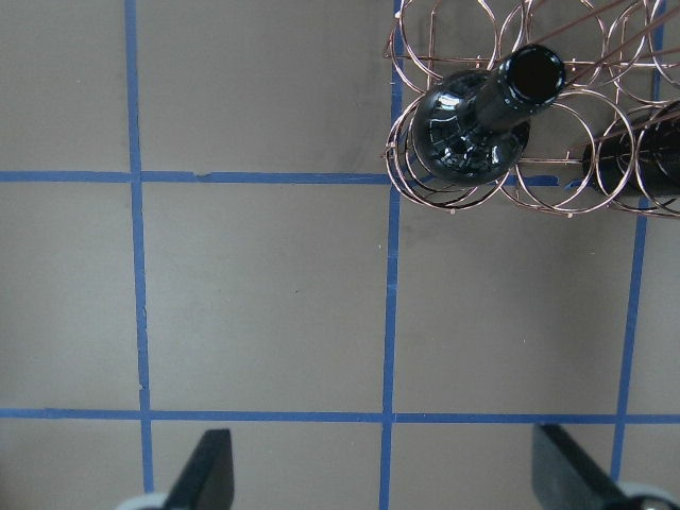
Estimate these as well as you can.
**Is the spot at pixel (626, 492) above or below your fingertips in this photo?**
below

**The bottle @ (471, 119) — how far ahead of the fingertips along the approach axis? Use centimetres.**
12.0

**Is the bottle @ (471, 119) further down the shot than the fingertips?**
no

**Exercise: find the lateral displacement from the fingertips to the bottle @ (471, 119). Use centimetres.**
5.8 to the right

